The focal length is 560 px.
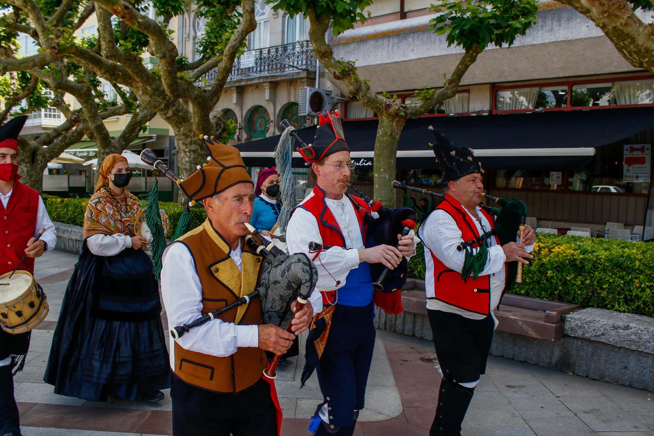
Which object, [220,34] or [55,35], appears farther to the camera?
[220,34]

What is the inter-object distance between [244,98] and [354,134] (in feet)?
24.5

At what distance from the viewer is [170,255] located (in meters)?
2.26

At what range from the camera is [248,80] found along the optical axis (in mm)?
18491

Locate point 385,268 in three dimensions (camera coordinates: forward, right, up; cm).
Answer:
(313, 33, -28)

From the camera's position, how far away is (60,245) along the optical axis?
13.0 meters

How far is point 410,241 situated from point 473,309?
80 cm

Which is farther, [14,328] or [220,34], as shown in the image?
[220,34]

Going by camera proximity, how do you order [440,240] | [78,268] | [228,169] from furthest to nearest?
[78,268]
[440,240]
[228,169]

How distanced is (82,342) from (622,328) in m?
4.45

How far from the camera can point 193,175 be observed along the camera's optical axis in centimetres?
229

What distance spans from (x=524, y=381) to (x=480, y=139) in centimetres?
602

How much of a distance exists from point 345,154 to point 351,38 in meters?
12.1

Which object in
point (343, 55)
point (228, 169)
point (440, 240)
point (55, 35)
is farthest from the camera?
point (343, 55)

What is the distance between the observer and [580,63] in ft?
37.2

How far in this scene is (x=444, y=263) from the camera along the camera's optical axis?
341cm

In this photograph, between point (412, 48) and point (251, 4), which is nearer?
point (251, 4)

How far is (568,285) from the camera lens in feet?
18.4

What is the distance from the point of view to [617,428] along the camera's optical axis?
4176mm

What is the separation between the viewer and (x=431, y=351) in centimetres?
607

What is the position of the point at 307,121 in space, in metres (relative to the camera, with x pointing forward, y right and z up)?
(16.30, -0.56, 2.79)

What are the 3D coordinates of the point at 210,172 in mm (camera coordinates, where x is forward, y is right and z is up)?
(2326, -483, 187)

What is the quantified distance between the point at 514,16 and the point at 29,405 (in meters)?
7.69
